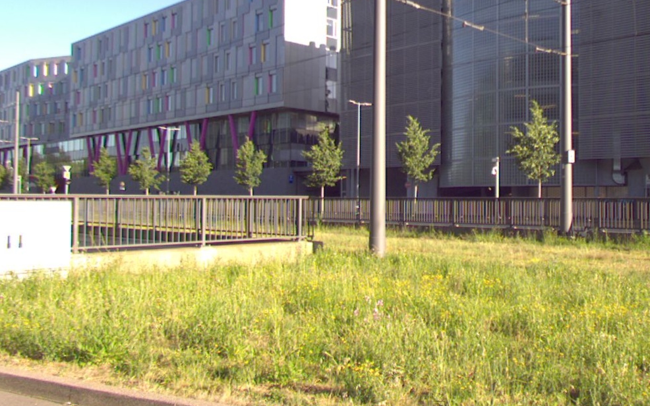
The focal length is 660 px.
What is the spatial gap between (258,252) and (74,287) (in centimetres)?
440

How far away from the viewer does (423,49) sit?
2435 inches

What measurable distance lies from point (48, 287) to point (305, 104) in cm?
6939

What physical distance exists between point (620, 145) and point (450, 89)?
16.7 meters

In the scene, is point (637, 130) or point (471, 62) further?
point (471, 62)

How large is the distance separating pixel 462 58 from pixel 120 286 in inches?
1906

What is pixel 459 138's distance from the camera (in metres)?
55.4

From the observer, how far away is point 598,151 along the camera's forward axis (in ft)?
150

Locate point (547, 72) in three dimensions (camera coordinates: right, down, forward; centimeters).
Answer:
(1722, -982, 4875)

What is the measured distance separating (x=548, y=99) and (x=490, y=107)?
16.3 feet

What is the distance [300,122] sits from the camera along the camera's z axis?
3129 inches

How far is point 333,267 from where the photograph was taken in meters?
12.7

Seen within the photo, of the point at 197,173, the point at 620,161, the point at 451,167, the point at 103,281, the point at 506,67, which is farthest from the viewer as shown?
the point at 197,173

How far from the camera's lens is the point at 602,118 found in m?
47.3

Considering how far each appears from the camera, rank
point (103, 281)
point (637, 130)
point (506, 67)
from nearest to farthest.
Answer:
point (103, 281), point (637, 130), point (506, 67)

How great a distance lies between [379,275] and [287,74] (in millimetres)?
67530

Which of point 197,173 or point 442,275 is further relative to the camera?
point 197,173

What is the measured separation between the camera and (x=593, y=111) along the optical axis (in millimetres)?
45986

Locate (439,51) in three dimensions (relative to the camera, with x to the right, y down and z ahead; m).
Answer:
(10.52, -13.57, 58.97)

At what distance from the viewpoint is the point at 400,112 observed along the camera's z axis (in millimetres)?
60935

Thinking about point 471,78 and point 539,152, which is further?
point 471,78

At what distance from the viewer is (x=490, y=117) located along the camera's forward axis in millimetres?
52023

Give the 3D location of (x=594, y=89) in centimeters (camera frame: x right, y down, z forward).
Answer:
(2034, -832, 4718)
